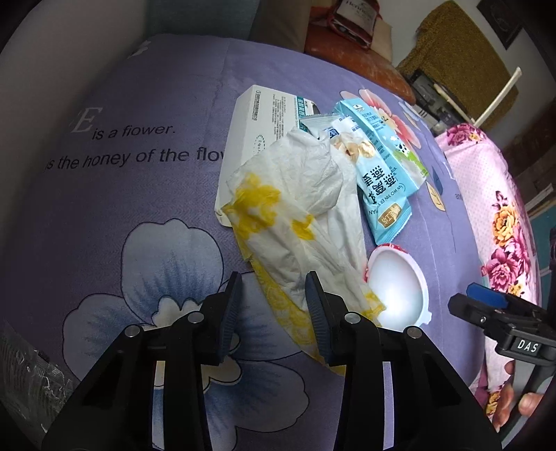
Prompt: Is the camera closer to point <443, 128> than to point <214, 161>? Return JSON.
Response: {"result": false}

Prompt: How much distance separates the camera from point <115, 292>? I need it in millimetres. Roughly is fine. Return JSON.
Response: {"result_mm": 101}

Prompt: Camera-to-point <234, 212> range? I need it in millimetres. Roughly is fine. Return JSON.
Response: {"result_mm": 122}

